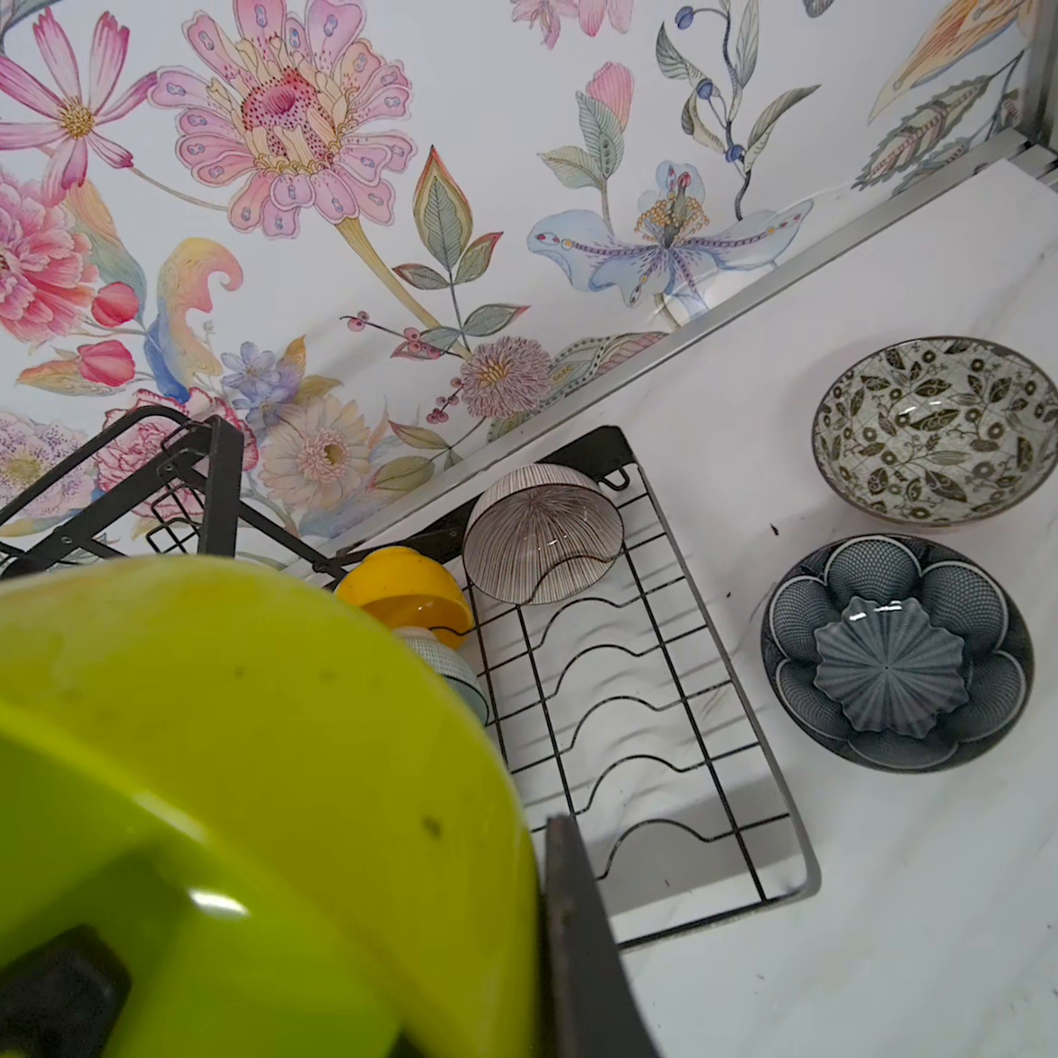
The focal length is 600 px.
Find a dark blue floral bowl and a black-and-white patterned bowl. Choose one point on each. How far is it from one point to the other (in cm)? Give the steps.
Dark blue floral bowl: pixel (895, 654), depth ≈ 33.7 cm
Black-and-white patterned bowl: pixel (938, 429), depth ≈ 37.8 cm
Offset across the image ≈ 13.4 cm
Depth offset = 37.8 - 33.7 = 4.1 cm
Straight-line distance = √(offset across the image² + depth offset²) = √(13.4² + 4.1²) = 14.0 cm
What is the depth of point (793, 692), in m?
0.323
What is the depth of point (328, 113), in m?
0.389
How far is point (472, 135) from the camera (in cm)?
41.8
